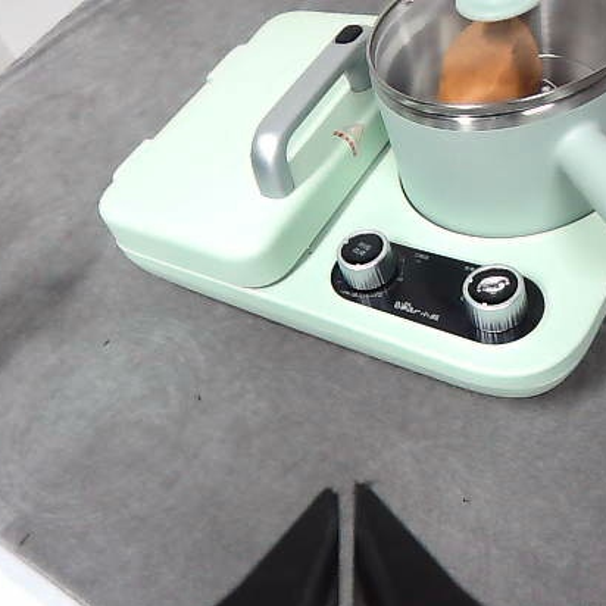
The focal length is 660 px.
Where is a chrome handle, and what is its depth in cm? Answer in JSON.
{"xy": [303, 111], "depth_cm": 41.3}
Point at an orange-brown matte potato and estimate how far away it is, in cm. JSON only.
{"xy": [489, 66], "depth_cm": 36.4}
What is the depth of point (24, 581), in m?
0.420
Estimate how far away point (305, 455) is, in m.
0.414
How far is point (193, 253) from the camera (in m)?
0.438
